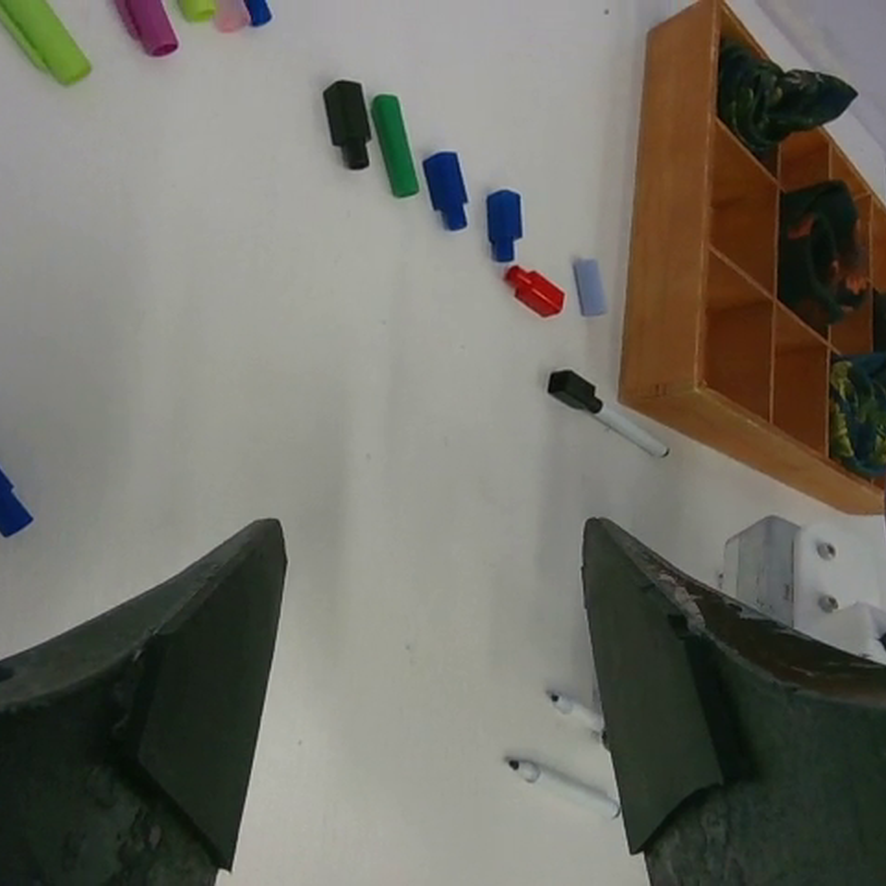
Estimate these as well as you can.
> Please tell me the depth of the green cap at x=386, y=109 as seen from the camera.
About 30.4 centimeters.
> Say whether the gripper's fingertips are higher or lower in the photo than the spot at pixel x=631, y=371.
The gripper's fingertips are lower in the photo.
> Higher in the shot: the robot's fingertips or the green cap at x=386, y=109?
In the shot, the green cap at x=386, y=109 appears higher than the robot's fingertips.
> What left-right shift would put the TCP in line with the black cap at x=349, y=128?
3.3 centimeters to the left, roughly.
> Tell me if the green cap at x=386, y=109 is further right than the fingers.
No
